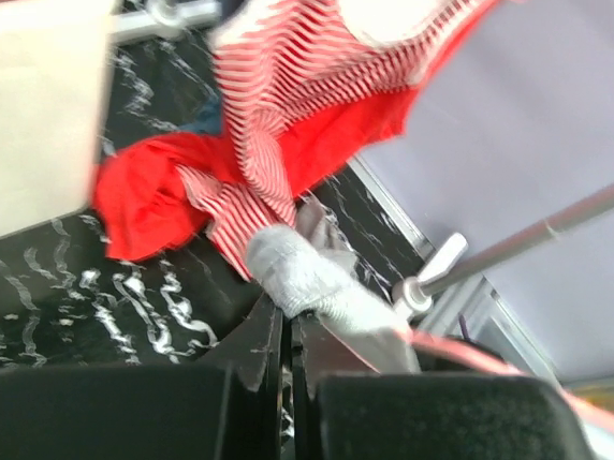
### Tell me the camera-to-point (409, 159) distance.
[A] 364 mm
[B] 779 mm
[B]

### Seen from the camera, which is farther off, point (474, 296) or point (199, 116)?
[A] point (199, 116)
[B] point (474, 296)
[B]

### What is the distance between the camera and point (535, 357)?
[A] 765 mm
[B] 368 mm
[A]

